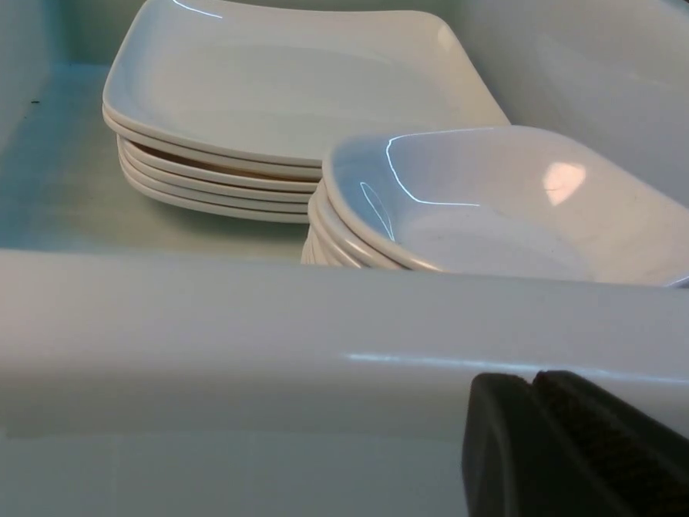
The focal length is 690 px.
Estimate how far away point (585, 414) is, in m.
0.100
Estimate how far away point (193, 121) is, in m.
0.408
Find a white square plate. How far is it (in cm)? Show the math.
Position in the image: (243, 82)
Edges: (111, 70), (493, 98)
Span in the image = sqrt((493 - 111)^2 + (98 - 70)^2) = 383 px
True span: about 24.0 cm
Depth = focal length * true span / span in the image = 690 * 24.0 / 383 = 43.2 cm
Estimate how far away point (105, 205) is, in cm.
42.0
